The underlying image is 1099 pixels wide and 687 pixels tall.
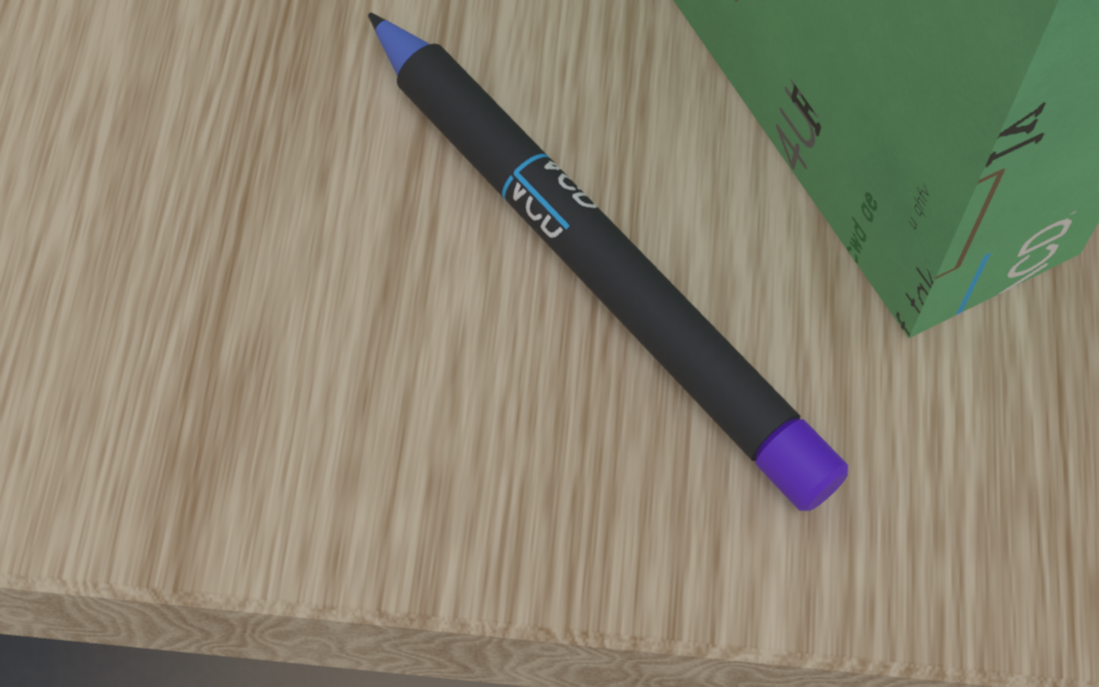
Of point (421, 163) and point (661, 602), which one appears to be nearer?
point (661, 602)

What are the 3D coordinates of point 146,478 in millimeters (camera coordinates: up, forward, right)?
(-21, 274, -64)

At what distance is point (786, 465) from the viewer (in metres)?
0.266

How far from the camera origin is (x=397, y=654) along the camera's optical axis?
279mm

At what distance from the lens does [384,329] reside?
0.939 feet

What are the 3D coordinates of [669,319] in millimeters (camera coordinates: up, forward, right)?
(4, 276, 19)

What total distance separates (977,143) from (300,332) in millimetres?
114

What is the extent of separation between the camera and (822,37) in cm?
26.8

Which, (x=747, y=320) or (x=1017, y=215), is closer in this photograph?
(x=1017, y=215)

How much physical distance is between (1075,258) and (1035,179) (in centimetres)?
4.6

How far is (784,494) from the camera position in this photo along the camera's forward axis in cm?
26.9

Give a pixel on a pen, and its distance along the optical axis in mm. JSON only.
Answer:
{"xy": [616, 271], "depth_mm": 280}

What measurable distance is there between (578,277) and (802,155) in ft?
0.143

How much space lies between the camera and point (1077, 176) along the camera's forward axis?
0.856 ft

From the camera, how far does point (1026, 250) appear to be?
278 millimetres

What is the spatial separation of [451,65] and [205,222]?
1.97 inches

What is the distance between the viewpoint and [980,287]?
28.2 centimetres

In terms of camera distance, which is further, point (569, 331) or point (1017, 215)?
point (569, 331)
